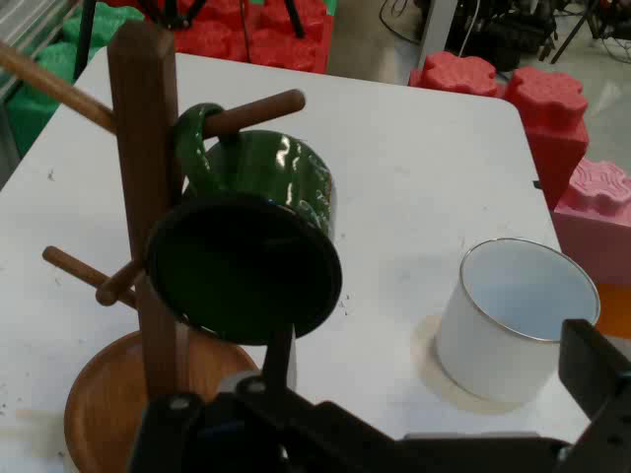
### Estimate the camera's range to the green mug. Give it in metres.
0.31 m

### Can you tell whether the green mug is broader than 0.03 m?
Yep

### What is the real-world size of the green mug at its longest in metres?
0.10 m

